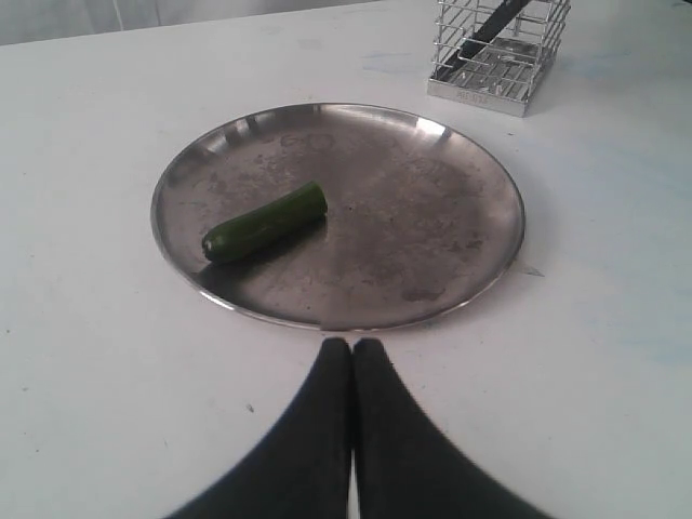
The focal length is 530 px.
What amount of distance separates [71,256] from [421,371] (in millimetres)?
228

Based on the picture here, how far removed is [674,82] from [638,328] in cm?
40.6

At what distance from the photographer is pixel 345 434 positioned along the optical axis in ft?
0.268

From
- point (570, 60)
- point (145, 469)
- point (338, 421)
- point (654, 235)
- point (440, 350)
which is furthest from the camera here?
point (570, 60)

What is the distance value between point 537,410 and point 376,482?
226mm

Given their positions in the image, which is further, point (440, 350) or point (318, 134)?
point (318, 134)

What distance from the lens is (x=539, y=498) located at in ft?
0.761

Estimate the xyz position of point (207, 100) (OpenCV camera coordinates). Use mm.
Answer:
(-133, -132, 519)

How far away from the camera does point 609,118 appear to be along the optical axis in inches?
20.45

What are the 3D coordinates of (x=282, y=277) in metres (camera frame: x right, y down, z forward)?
(-0.038, 0.026, 0.330)

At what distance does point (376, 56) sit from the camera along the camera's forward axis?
0.624 m

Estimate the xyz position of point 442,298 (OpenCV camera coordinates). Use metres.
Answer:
(0.059, 0.038, 0.320)

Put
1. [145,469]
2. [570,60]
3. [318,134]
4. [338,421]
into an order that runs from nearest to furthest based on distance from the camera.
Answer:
[338,421] → [145,469] → [318,134] → [570,60]

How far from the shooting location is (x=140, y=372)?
0.902 ft

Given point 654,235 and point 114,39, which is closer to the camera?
point 654,235

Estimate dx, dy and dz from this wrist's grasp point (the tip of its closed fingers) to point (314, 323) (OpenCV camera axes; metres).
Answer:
(-0.019, 0.018, 0.182)

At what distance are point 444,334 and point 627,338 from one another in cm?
10.3

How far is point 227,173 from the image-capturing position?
0.412 meters

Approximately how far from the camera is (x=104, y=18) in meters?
0.662

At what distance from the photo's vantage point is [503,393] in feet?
0.896

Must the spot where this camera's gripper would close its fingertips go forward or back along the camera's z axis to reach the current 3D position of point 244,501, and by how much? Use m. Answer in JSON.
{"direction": "back", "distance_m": 0.058}

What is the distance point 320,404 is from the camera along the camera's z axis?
0.087m

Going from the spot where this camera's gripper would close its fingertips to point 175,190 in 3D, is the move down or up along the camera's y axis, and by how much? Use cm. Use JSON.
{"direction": "up", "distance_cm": 6.4}

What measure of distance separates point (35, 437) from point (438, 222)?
267mm

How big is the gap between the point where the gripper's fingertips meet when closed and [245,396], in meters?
0.163

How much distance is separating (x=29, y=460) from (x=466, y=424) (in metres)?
0.199

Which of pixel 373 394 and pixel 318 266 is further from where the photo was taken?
pixel 318 266
